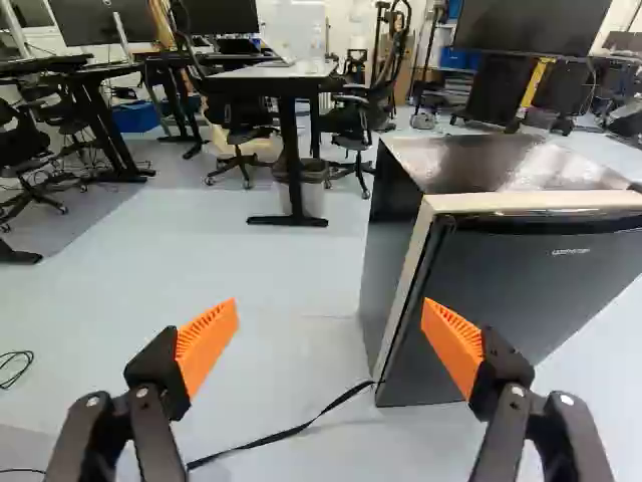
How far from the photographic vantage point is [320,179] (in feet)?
5.017

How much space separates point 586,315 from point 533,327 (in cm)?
12.4

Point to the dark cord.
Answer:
[291, 433]

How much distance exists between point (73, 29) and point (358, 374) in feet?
8.784

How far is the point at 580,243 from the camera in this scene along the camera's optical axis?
1.240ft

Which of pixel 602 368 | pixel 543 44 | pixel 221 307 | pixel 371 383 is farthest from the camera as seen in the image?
pixel 543 44

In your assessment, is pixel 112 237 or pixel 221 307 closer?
pixel 221 307

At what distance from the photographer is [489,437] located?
8.6 centimetres

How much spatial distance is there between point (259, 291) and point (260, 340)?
0.282m

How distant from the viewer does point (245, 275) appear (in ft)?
4.371

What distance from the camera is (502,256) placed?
38.5 centimetres

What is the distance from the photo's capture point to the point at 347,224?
1.710 m

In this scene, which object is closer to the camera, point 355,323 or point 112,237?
point 355,323

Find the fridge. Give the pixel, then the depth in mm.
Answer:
(389,231), 607 mm

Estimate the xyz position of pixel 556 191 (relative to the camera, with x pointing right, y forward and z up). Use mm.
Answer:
(397, 414, 106)

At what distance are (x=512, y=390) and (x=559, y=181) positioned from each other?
530 mm

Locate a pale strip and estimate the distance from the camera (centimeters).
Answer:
(403, 291), 52.6 centimeters

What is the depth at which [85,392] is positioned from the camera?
88.2cm

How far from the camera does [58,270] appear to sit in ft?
4.536

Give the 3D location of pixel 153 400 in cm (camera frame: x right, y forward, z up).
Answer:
(-7.4, 9.9, -6.3)
